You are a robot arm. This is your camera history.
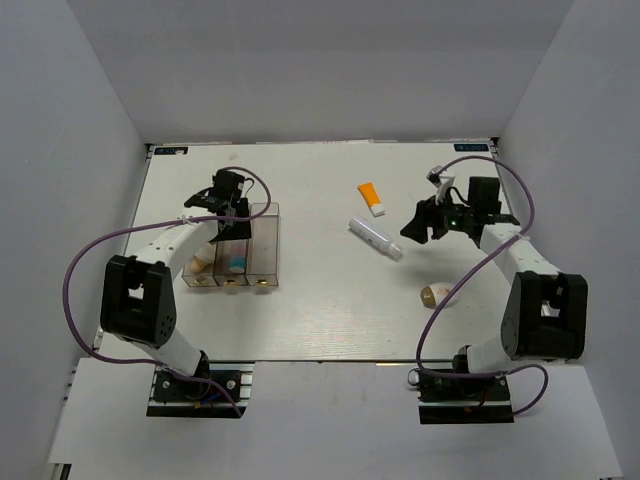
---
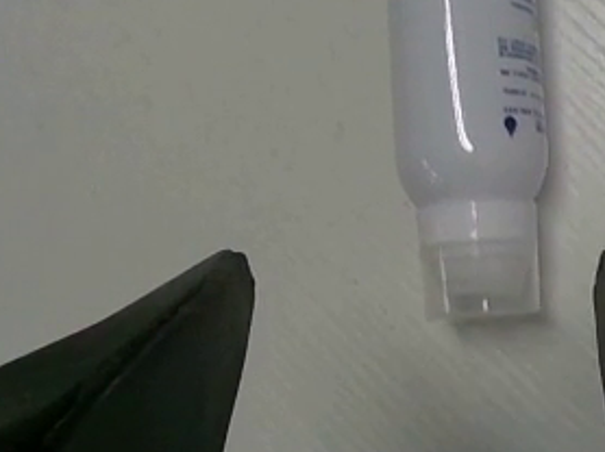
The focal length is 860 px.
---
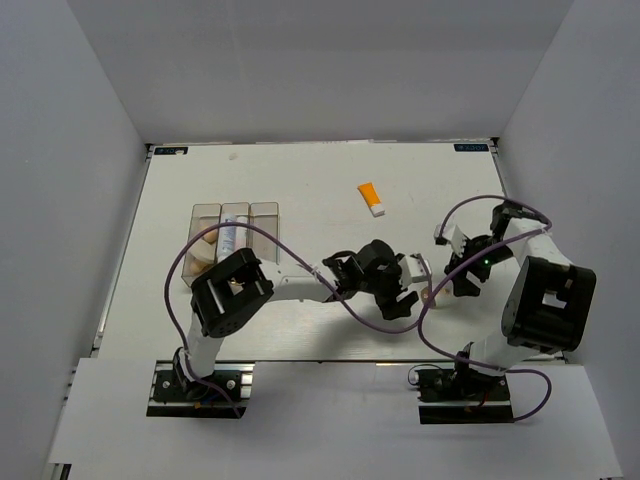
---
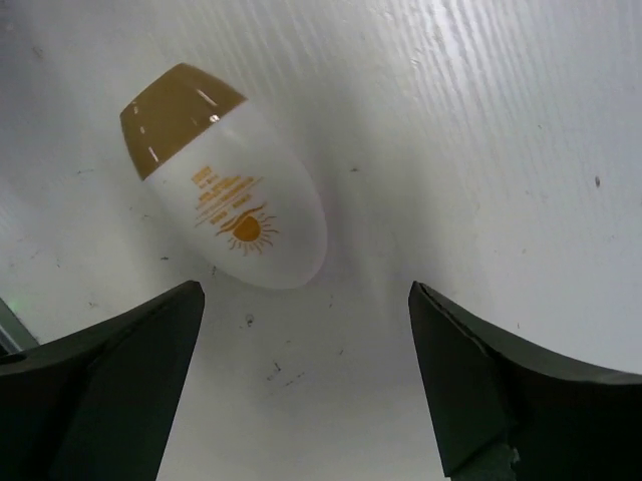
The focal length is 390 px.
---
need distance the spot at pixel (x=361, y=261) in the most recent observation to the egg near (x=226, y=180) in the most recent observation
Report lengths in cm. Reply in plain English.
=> That's roughly 7.2 cm.
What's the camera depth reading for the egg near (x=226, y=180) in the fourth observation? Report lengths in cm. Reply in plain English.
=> 14.9 cm.
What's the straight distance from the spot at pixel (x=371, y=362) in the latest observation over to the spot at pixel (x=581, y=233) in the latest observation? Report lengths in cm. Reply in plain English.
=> About 11.6 cm.
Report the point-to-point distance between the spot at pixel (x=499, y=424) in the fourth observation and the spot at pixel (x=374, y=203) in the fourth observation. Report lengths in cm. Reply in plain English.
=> Approximately 11.0 cm.
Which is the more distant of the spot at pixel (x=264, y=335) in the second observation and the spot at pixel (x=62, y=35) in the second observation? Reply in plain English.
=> That's the spot at pixel (x=62, y=35) in the second observation.
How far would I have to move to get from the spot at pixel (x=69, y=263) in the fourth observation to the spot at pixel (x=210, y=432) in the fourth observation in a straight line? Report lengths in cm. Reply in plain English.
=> approx 13.2 cm
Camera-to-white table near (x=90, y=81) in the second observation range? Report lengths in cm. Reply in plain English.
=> The white table near (x=90, y=81) in the second observation sits about 33.6 cm away.
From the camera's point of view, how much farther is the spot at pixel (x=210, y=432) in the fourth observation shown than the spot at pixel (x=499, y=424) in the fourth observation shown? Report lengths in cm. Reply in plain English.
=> The gap is 17.0 cm.
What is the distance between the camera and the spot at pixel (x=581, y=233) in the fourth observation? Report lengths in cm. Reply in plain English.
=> 16.6 cm, roughly.
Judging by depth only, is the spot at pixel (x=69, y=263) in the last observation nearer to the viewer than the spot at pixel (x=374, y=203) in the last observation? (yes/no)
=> no
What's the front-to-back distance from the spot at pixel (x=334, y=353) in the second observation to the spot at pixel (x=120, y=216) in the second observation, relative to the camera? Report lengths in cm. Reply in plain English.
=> I'd say 4.3 cm.
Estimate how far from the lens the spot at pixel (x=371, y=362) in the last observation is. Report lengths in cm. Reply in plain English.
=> Close to 20.8 cm.
